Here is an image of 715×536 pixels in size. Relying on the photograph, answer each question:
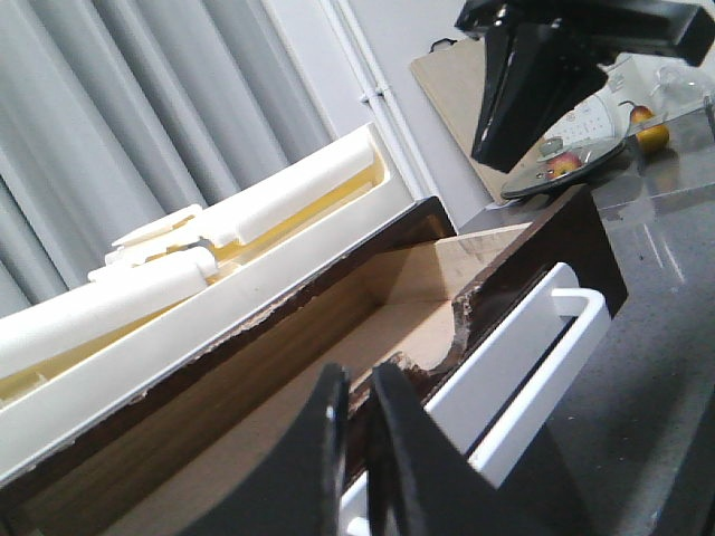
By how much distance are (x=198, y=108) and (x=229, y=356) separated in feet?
2.44

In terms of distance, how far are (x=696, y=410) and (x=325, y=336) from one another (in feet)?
0.91

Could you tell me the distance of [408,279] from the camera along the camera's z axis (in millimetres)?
463

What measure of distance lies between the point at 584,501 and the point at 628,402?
0.10m

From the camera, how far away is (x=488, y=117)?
290 millimetres

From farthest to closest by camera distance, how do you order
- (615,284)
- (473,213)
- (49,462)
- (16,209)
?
(473,213)
(16,209)
(615,284)
(49,462)

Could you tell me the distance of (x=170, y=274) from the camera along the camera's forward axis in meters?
0.31

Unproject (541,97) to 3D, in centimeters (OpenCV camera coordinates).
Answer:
(9.5, -7.7, 28.6)

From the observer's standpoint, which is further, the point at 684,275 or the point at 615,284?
the point at 684,275

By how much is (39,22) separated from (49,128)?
0.493 ft

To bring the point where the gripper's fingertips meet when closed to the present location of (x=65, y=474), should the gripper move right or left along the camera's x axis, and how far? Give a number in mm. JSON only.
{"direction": "left", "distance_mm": 130}

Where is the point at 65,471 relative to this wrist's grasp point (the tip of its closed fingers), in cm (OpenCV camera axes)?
(-13.0, 6.8, 13.2)

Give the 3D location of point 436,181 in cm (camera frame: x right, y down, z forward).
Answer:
(17.8, -14.7, 125.2)

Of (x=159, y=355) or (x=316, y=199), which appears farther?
(x=316, y=199)

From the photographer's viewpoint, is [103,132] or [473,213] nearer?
[103,132]

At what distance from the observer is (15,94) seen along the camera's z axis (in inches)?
30.61

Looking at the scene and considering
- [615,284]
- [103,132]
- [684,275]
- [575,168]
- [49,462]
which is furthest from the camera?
[575,168]

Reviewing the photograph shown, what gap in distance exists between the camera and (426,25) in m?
1.31

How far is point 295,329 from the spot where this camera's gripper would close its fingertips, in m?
0.34

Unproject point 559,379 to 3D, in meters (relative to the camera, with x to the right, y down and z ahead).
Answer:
(0.080, 0.053, 0.221)

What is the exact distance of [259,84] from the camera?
1042 millimetres

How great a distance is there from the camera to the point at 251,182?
1.00 metres

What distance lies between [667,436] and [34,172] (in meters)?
0.80

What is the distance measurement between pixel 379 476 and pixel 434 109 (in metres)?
1.26

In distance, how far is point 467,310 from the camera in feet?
0.81

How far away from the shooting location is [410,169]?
1211mm

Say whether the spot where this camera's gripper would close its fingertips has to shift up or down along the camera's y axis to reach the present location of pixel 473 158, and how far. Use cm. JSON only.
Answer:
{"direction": "up", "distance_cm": 8.1}
